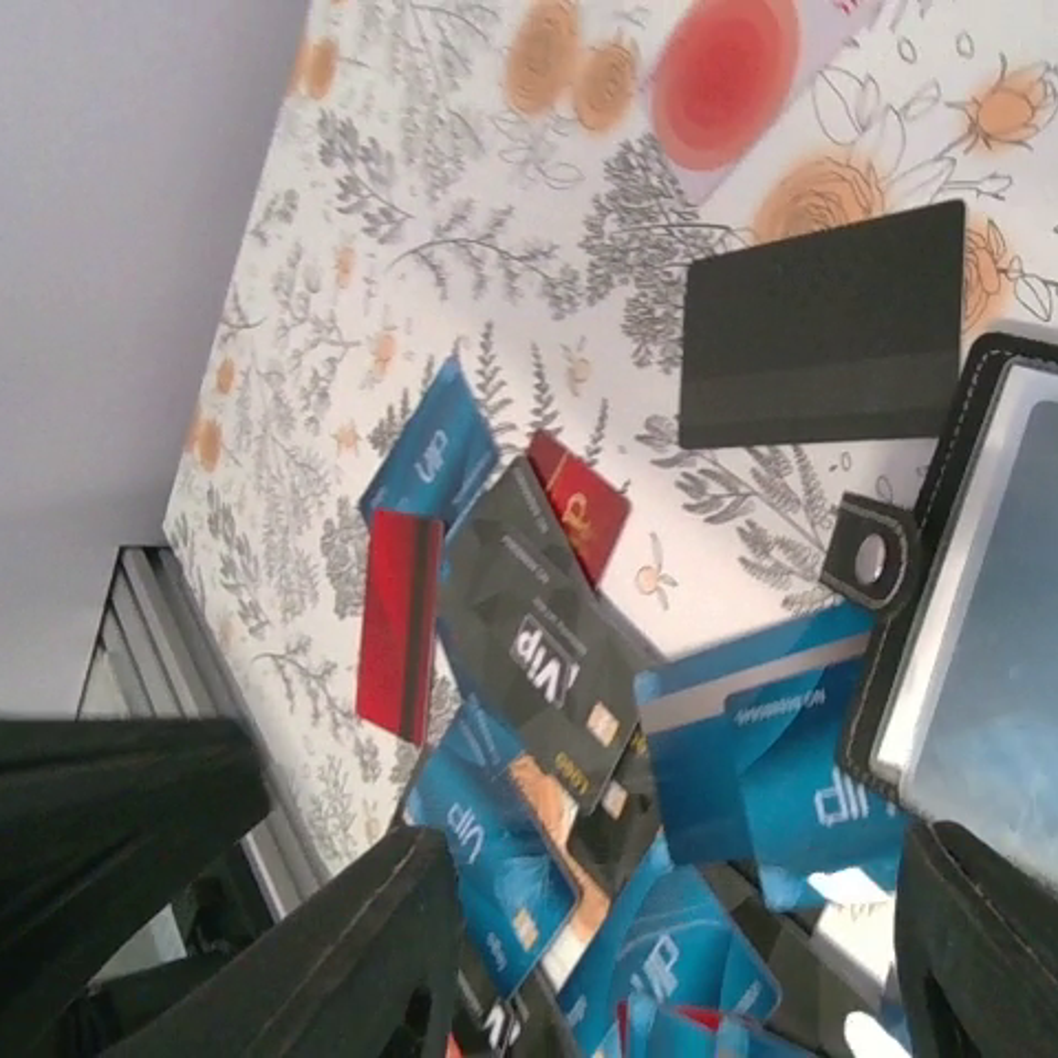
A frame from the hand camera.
Input: Does the black card at pixel [825, 314] surpass 100 mm in width?
[a] Yes
[b] No
Output: b
Input: Where along the depth axis is the red credit card at pixel [402, 534], counting from the camera?
[a] 368 mm
[b] 744 mm
[c] 1502 mm
Output: a
Input: I'd like to know which is nearer the camera: the blue VIP card at pixel [441, 461] or the black card at pixel [825, 314].
[a] the blue VIP card
[b] the black card
Output: b
